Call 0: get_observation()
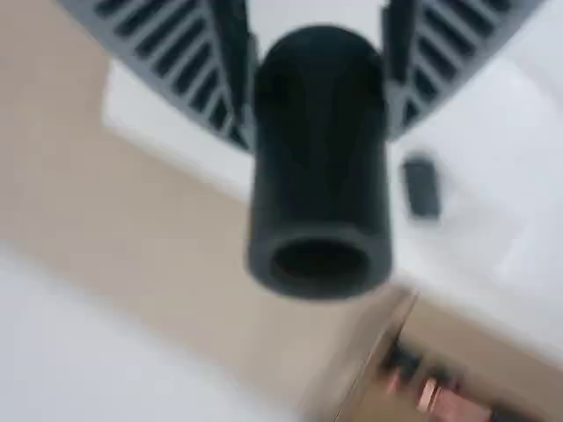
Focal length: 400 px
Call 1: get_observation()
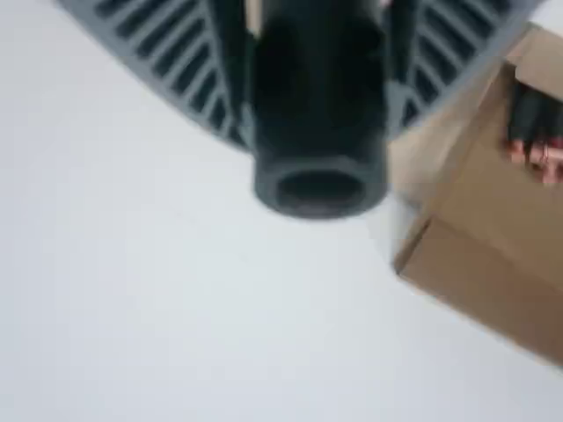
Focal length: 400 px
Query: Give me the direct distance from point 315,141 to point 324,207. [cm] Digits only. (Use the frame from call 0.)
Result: 1.7
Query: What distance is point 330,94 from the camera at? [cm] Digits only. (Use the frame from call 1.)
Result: 8.3
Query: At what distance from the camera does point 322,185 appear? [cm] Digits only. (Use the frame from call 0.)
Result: 8.7
